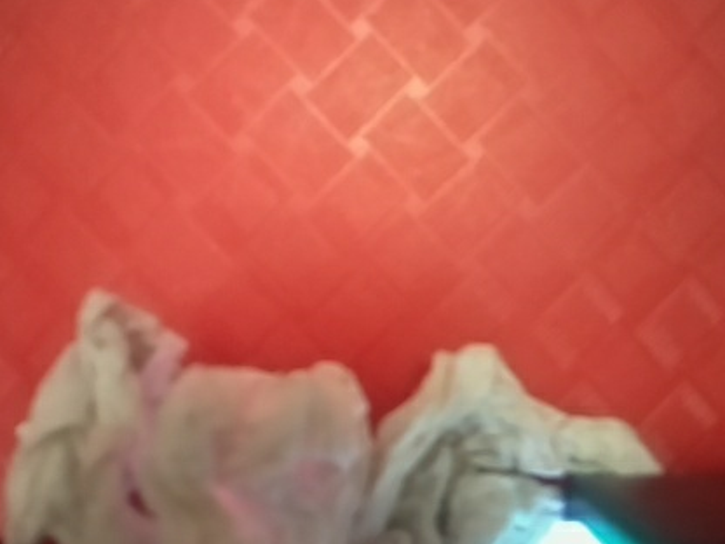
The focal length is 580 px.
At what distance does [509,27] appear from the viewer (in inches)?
2.34

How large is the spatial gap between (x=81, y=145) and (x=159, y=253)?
0.51 inches

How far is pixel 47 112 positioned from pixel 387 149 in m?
0.034

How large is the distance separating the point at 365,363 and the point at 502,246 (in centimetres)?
1.9

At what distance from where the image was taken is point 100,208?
0.194ft

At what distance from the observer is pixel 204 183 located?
0.059m

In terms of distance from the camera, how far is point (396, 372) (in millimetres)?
60

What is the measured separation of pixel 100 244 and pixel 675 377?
0.204 feet

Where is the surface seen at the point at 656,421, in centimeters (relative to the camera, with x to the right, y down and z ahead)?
(3.2, 1.6, 6.0)

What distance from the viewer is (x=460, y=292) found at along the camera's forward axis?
6.0 cm

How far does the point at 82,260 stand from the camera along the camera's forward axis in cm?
5.9

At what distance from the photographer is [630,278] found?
0.059 metres

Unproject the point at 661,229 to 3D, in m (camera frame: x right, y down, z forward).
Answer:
(0.032, -0.005, 0.059)

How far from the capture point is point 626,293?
59 mm

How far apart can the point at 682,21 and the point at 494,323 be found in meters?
0.037

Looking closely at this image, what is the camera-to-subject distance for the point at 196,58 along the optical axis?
0.059m

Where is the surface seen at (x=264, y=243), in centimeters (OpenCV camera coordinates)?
(-1.0, -0.3, 6.0)
